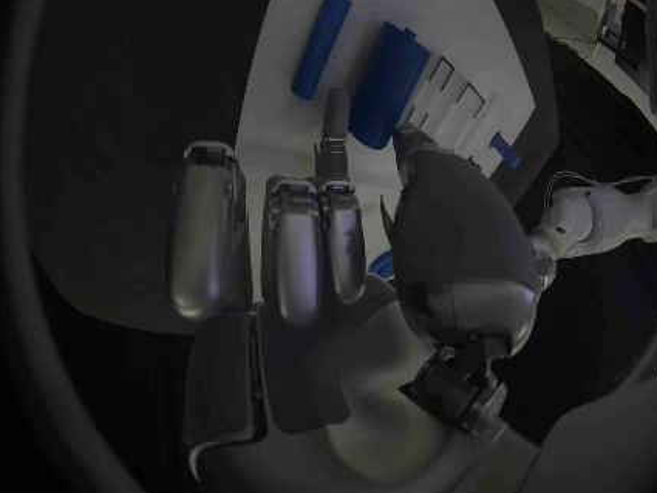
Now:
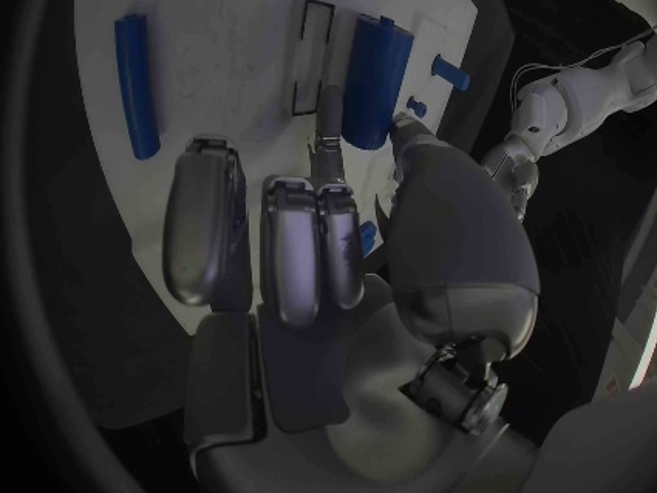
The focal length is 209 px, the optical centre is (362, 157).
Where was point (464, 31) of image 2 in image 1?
[521, 120]
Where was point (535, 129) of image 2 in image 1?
[562, 229]
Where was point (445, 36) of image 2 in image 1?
[508, 119]
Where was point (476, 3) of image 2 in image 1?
[535, 98]
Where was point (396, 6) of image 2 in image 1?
[483, 83]
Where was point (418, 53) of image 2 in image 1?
[486, 126]
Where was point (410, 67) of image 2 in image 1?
[478, 132]
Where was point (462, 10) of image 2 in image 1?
[524, 101]
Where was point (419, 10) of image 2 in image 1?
[496, 91]
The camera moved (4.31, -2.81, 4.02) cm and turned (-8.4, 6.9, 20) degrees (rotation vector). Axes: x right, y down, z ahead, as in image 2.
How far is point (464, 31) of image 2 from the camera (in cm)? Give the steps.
Same point in image 1: (521, 120)
Lens distortion: too large to triangulate
Depth by eye ~ 25.5 cm
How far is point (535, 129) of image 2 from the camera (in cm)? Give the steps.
Same point in image 1: (562, 229)
Lens distortion: too large to triangulate
Depth by eye ~ 29.8 cm
